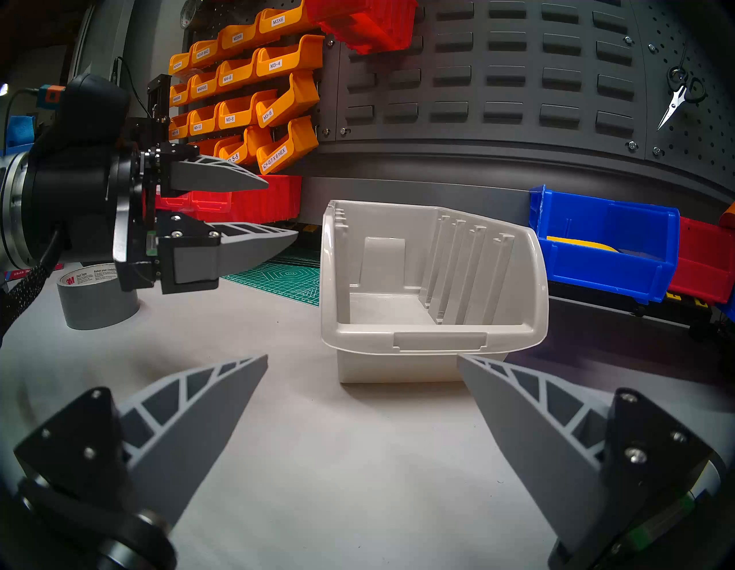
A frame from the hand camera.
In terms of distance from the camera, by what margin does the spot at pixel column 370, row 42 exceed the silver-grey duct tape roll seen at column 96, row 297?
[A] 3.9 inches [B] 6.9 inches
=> A
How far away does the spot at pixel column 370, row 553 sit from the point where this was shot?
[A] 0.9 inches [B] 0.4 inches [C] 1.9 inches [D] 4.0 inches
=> D
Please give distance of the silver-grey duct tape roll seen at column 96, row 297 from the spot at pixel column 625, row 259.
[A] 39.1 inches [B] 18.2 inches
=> B
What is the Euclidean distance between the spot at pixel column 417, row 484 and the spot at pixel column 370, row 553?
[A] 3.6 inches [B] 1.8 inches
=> B
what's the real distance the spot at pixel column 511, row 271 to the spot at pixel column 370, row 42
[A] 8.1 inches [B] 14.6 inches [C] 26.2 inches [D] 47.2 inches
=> B
